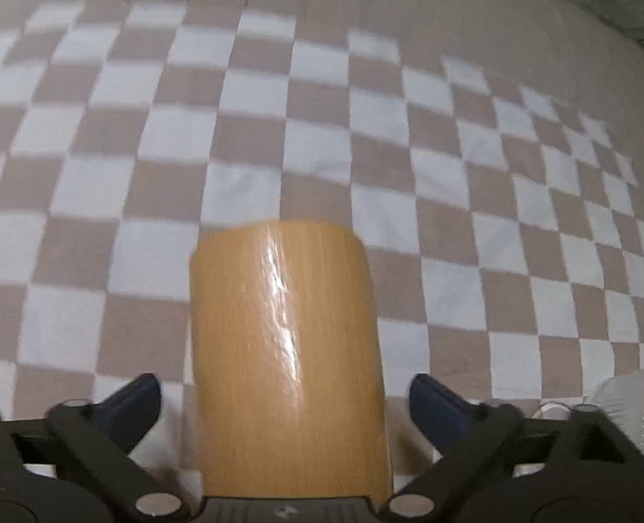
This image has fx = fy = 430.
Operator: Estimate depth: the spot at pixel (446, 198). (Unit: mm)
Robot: 238 mm
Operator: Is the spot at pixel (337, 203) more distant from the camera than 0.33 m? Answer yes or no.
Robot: no
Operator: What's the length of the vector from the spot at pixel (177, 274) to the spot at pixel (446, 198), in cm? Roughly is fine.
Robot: 15 cm
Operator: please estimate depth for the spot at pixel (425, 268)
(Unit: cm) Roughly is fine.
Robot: 22 cm
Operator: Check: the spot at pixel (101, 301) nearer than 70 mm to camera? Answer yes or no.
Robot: no
